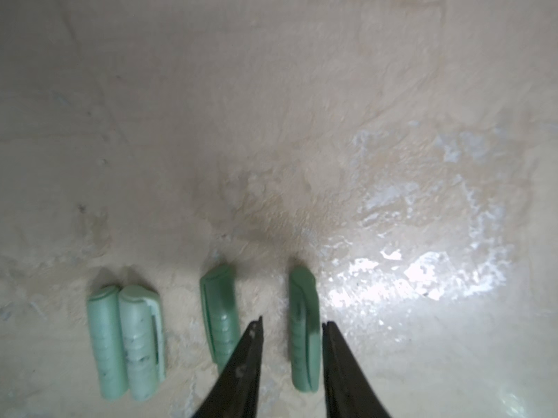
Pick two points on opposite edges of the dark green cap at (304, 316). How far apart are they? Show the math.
Actual size ≈ 6.1 cm
Opposite edges: (304, 266), (306, 392)
Apparent size = √((306 - 304)² + (392 - 266)²) = 126 px
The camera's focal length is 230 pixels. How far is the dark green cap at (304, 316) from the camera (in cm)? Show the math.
Distance = focal length × actual size / apparent size = 230 × 6.1 / 126 = 11.1 cm
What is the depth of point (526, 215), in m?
0.101
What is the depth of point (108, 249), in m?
0.112
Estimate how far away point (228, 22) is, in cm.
8.7
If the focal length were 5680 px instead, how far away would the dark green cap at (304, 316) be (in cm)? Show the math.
Distance = focal length × actual size / apparent size = 5680 × 6.1 / 126 = 275.0 cm
